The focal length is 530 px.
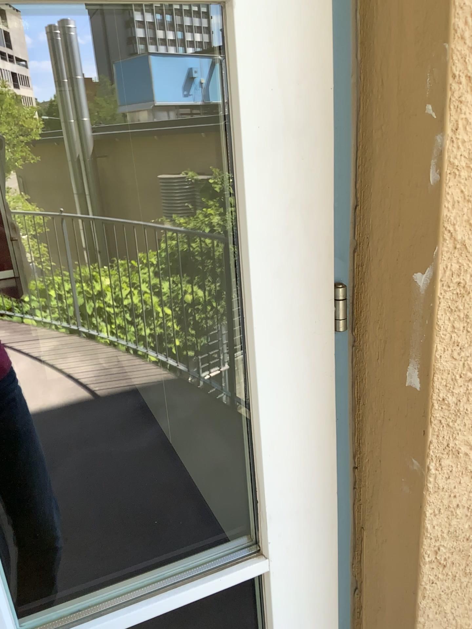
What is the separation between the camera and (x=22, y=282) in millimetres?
1376

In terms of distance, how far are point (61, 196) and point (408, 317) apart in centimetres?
295

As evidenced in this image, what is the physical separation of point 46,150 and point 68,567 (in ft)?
7.50

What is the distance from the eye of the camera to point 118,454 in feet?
8.85

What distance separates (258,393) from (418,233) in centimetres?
29

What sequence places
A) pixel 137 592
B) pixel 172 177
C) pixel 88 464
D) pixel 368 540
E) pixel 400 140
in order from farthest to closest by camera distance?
1. pixel 88 464
2. pixel 172 177
3. pixel 368 540
4. pixel 137 592
5. pixel 400 140

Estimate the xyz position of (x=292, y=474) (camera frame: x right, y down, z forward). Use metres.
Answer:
(0.09, 0.25, 0.78)

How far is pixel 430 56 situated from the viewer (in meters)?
0.55

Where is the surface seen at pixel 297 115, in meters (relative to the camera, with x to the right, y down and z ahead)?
(0.07, -0.23, 0.63)

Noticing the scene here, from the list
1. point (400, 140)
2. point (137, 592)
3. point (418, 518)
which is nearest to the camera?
point (400, 140)

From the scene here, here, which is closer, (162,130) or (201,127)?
(201,127)

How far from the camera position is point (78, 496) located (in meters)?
2.43

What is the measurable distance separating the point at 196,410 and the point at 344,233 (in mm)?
1487

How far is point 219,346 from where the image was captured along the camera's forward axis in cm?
183

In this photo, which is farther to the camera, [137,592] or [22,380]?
[22,380]

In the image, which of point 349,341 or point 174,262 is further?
point 174,262

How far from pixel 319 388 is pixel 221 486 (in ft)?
4.81

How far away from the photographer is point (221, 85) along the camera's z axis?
64 centimetres

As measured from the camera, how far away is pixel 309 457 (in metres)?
0.79

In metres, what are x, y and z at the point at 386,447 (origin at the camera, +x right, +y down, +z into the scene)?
(0.21, 0.20, 0.75)

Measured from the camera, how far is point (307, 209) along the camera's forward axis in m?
0.67

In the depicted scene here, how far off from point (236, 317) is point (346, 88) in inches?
13.0

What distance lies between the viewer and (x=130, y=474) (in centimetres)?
254
